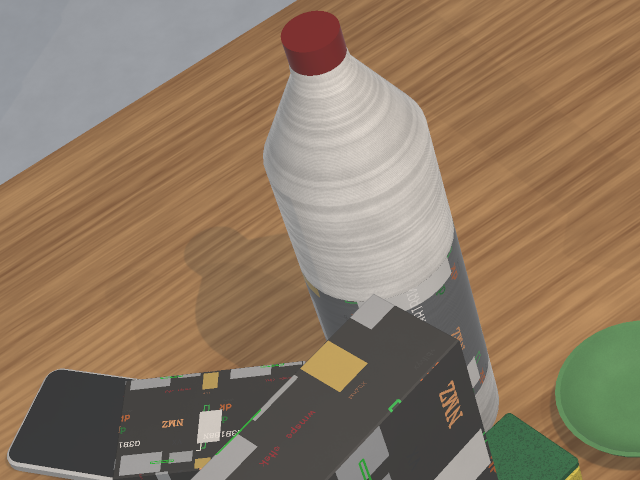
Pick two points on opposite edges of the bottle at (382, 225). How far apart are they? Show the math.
True span ~ 8.6 cm
Edge pixels: (294, 249), (449, 208)
Apparent span = sqrt((449 - 294)**2 + (249 - 208)**2) = 160 px
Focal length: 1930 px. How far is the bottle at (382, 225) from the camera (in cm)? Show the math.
Depth = focal length * true span / apparent span = 1930 * 8.6 / 160 = 103.7 cm
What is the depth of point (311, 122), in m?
0.964
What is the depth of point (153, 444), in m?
0.973
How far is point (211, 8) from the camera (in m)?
2.777
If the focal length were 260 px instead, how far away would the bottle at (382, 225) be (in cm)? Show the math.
Depth = focal length * true span / apparent span = 260 * 8.6 / 160 = 14.0 cm
